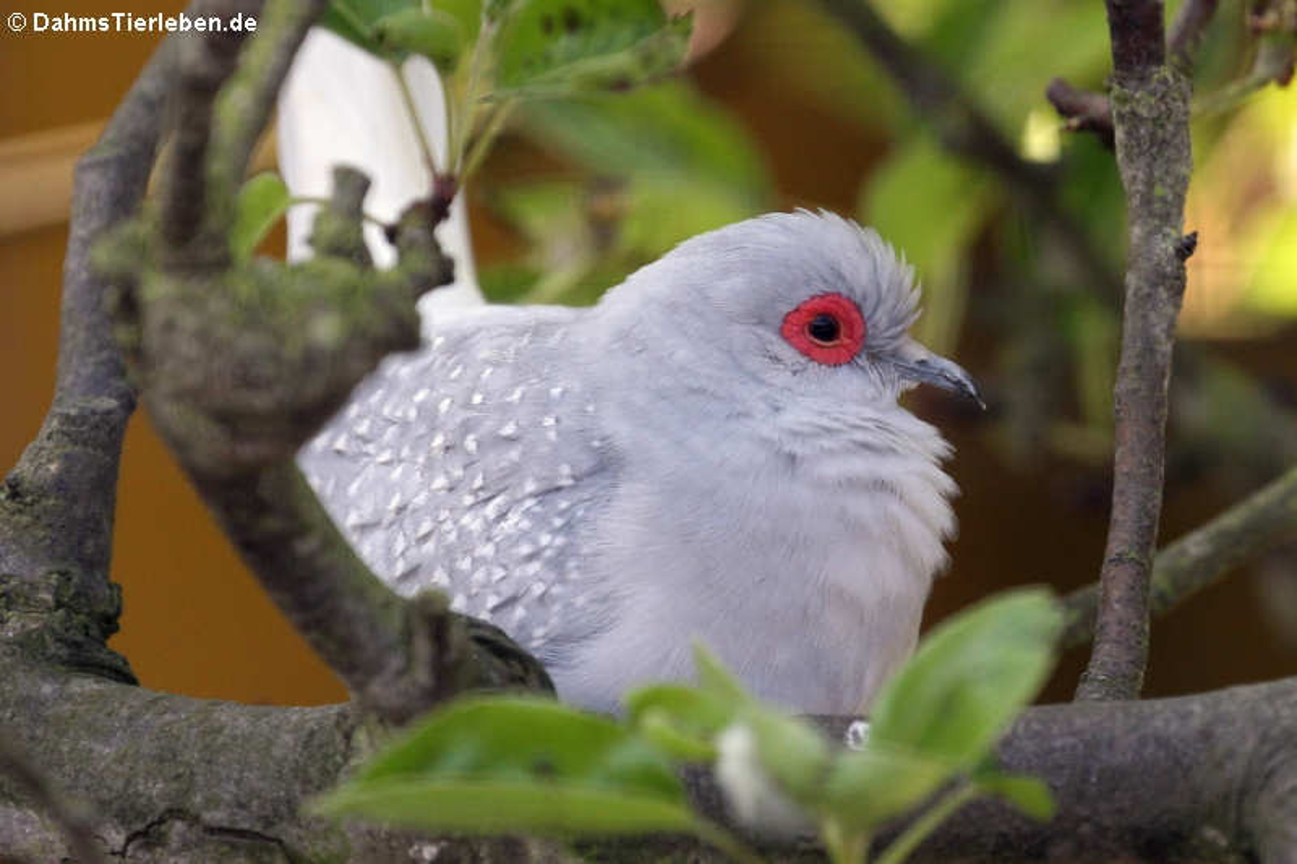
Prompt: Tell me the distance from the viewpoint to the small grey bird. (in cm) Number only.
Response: 29.8

